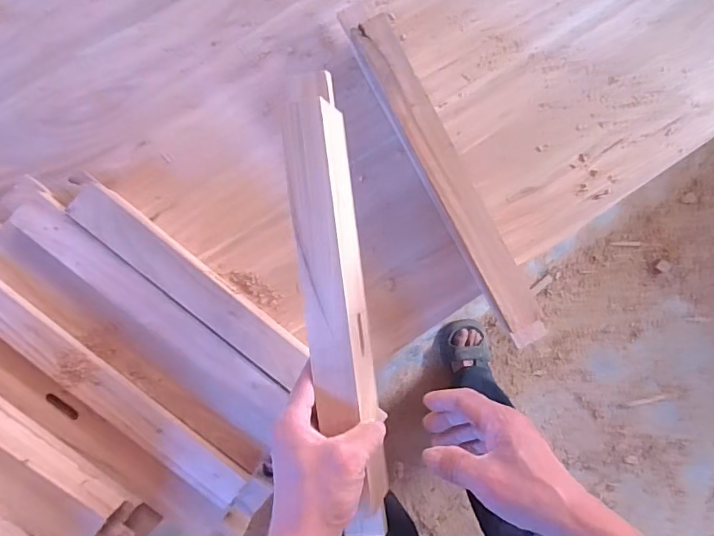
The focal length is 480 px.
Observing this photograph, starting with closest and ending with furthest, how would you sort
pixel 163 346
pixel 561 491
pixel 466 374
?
1. pixel 561 491
2. pixel 163 346
3. pixel 466 374

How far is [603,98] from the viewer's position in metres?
0.53

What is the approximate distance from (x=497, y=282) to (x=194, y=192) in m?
0.34

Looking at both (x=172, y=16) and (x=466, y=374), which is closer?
(x=172, y=16)

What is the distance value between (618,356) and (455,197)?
90.7 cm

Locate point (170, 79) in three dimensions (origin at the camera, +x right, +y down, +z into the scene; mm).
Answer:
(-192, -197, 544)

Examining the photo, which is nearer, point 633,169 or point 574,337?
point 633,169

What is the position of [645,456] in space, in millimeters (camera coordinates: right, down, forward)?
(738, 483, 1139)

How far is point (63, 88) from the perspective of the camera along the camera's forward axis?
55.0cm

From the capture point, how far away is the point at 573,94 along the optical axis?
0.53m

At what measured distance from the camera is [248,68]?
0.54 metres

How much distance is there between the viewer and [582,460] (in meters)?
1.16

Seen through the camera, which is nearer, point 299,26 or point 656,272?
point 299,26

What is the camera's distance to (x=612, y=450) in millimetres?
1146

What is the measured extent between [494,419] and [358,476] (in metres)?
0.11

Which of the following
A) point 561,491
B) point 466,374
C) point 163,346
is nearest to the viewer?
point 561,491

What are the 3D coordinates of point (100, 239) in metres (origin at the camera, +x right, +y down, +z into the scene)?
(-0.242, -0.025, 0.498)

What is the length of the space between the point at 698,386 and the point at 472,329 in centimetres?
62.9

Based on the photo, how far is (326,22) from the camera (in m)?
0.53

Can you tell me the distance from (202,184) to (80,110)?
14.1 cm

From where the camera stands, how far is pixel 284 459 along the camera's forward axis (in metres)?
0.37

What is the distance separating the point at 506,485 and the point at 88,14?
0.60 metres

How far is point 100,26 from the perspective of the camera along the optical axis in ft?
1.79
